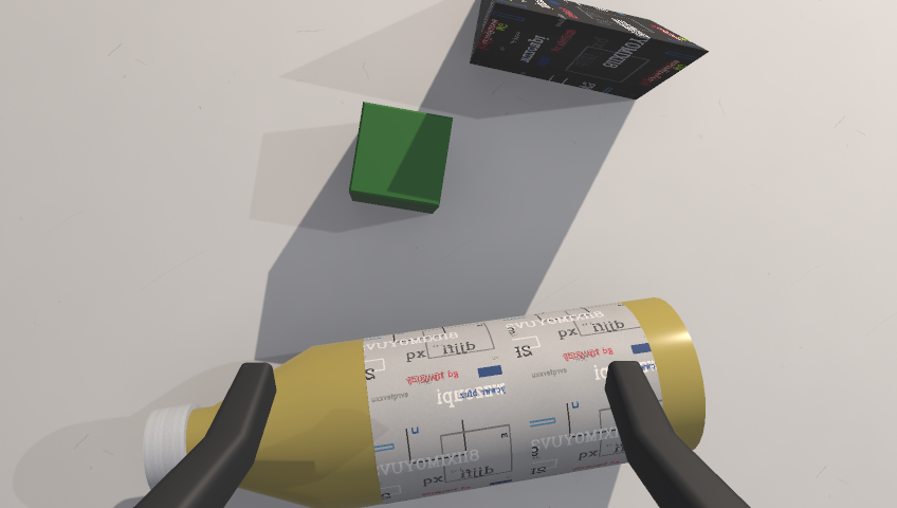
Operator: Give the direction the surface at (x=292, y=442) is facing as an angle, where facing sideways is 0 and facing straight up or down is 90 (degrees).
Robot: 66 degrees
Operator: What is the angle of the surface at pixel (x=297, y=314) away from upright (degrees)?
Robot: 90 degrees
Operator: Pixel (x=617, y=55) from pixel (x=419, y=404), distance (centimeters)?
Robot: 14 cm
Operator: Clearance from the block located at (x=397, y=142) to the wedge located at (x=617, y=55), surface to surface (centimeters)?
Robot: 3 cm
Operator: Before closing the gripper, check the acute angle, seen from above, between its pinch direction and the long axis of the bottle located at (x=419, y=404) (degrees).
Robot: 7 degrees
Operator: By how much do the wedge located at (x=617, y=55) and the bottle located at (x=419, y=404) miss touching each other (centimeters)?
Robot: 8 cm
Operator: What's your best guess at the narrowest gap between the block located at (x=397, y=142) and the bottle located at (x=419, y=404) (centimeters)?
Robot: 4 cm
